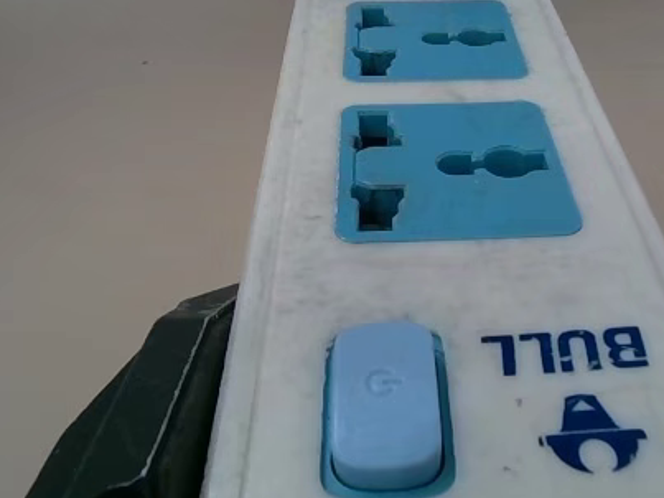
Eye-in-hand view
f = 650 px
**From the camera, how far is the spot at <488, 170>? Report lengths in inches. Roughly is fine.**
Approx. 4 inches.

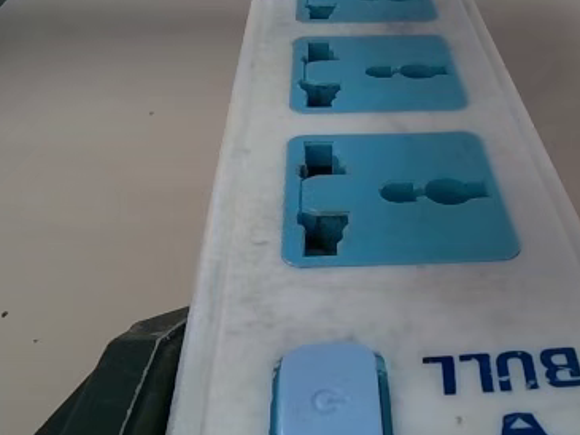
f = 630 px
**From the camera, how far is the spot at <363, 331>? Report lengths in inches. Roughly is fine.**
Approx. 3 inches.

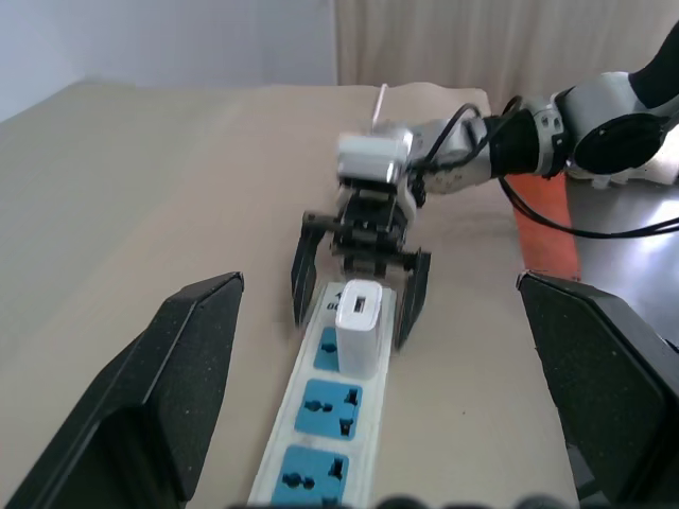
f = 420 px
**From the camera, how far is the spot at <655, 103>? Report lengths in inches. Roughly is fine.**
Approx. 12 inches.

